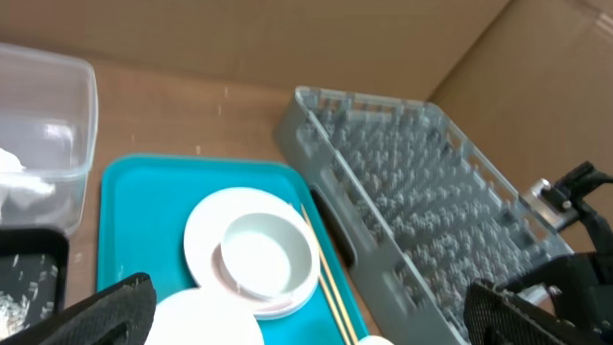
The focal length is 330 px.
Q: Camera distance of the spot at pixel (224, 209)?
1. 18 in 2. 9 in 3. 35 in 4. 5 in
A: 1. 18 in
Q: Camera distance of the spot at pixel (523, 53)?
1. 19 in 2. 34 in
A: 2. 34 in
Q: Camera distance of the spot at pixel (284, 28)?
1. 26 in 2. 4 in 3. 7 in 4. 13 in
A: 1. 26 in
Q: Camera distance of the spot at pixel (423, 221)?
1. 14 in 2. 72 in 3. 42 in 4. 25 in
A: 4. 25 in
